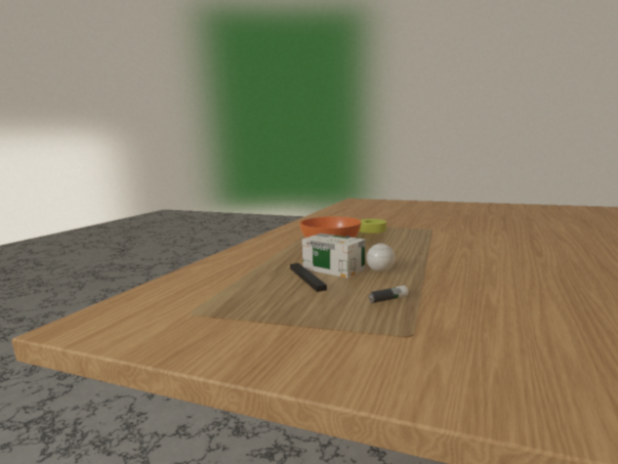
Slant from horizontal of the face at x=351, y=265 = 90°
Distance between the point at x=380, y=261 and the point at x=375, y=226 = 29.7 centimeters
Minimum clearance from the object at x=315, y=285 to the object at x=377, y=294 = 6.6 centimeters
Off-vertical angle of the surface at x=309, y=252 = 0°
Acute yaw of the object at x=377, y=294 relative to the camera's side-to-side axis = 22°
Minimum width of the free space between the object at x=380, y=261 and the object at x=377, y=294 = 8.1 centimeters
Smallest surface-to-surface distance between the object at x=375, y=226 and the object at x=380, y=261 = 25.4 centimeters
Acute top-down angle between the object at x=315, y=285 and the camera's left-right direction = 70°
